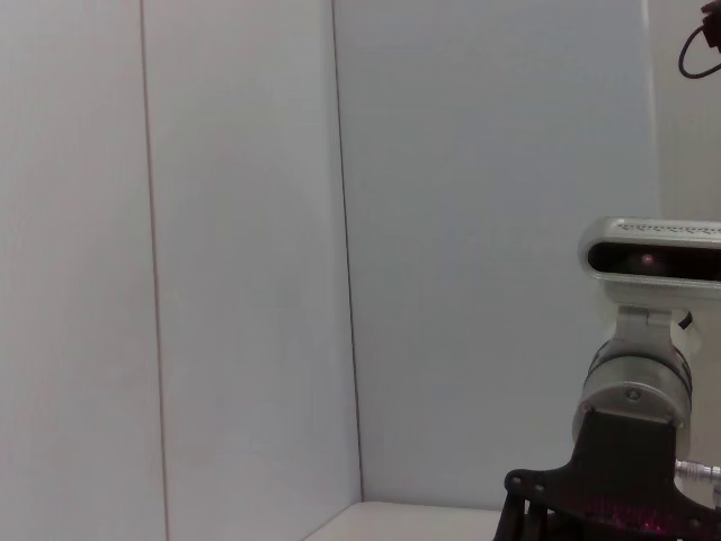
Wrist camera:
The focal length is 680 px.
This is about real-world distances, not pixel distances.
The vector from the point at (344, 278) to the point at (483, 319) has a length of 18.5cm.
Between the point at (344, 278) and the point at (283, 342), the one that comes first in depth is the point at (283, 342).
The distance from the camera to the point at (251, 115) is 71.7cm.
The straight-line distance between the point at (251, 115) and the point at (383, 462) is 45.9cm.
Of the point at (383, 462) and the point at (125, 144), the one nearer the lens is the point at (125, 144).
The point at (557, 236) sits 79.5cm from the camera.
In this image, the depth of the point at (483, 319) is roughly 82.7cm.
